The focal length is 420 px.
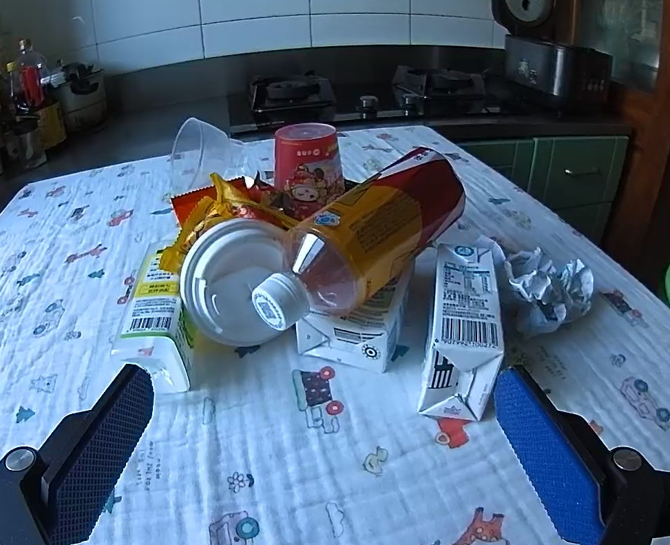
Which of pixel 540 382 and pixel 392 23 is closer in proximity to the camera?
pixel 540 382

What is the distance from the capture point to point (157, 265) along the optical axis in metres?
0.307

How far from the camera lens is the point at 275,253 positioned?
28.6cm

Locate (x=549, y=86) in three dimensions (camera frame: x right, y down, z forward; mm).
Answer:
(577, -485, 948)

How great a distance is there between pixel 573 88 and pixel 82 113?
128.2 centimetres

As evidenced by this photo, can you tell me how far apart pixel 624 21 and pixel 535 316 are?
1275mm

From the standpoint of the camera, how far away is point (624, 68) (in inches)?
39.50

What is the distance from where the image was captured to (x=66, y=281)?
38.3 centimetres

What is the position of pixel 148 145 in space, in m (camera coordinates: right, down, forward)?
(-0.384, -0.257, 0.786)

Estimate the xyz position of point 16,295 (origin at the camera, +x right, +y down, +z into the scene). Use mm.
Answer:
(-339, 30, 360)

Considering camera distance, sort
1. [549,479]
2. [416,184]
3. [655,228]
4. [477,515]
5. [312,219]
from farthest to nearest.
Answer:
[655,228] → [416,184] → [312,219] → [477,515] → [549,479]

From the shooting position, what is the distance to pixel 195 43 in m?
1.065

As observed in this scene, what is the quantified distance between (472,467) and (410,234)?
0.153 m

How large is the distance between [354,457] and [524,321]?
0.158 meters

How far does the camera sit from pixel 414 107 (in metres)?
0.940

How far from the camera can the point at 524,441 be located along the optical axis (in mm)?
93

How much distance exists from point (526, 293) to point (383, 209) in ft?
0.354

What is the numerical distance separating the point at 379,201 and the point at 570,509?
0.731 ft

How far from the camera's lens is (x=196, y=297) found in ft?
0.901

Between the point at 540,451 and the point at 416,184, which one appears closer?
the point at 540,451

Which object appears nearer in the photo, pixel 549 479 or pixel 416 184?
pixel 549 479

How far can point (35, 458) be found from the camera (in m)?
0.063

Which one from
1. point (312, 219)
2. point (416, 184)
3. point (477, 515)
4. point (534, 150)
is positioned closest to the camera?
point (477, 515)
